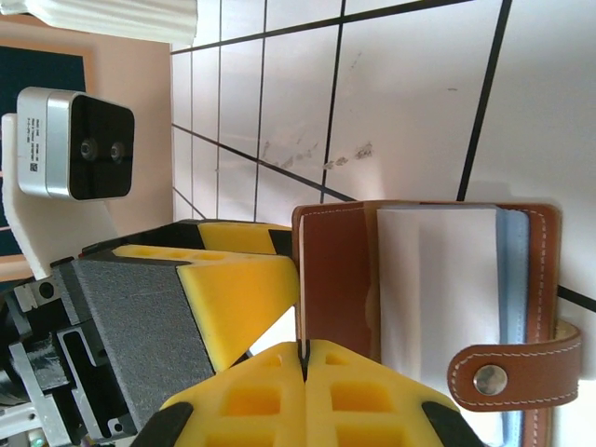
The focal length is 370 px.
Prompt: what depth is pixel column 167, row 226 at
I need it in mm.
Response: 194 millimeters

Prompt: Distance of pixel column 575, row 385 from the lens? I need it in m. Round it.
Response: 0.12 meters

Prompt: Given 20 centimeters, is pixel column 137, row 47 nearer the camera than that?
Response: no

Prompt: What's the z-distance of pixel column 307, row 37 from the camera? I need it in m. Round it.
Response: 0.24 meters

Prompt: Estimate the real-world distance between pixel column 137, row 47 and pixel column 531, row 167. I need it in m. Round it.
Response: 0.59 meters

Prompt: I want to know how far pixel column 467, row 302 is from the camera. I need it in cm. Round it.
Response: 13 centimeters

